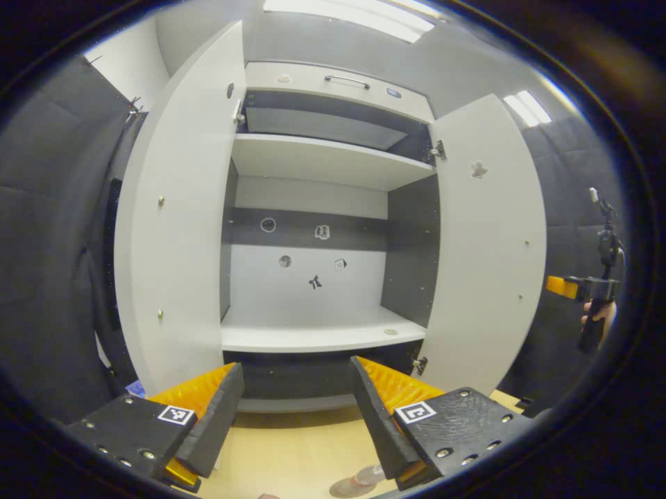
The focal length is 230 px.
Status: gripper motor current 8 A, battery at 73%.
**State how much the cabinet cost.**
The photo doesn't show what the cabinet cost, so I can't tell.

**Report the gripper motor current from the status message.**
The gripper motor current is 8 A.

**How far would I have to move to get from the spot at pixel <314, 287> to the white cabinet @ <324, 159> in a straight line? Give it in centimeters.**
43.9cm.

**Work out how far the white cabinet @ <324, 159> is from the camera's viewpoint. Give it in centimeters.**
49.5cm.

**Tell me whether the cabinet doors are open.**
Yes, they're open.

**Which object lies further away from the lens, the spot at pixel <132, 209> or the spot at pixel <307, 371>?**
The spot at pixel <307, 371>.

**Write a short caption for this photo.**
Gripper jaws facing an open white cabinet

